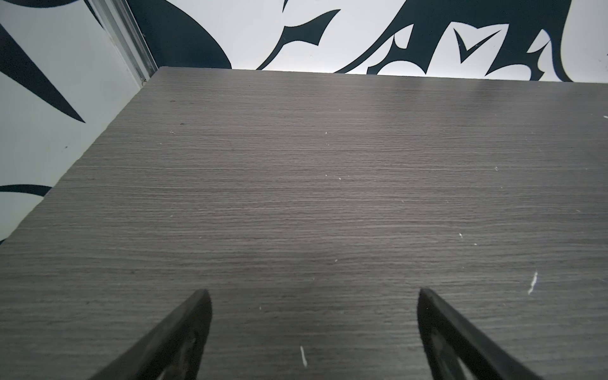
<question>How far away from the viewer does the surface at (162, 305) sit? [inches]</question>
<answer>5.9 inches</answer>
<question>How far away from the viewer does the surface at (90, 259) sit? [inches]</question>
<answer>6.6 inches</answer>
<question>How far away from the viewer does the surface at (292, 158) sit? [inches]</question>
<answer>9.7 inches</answer>
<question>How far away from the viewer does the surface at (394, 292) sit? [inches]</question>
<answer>6.4 inches</answer>
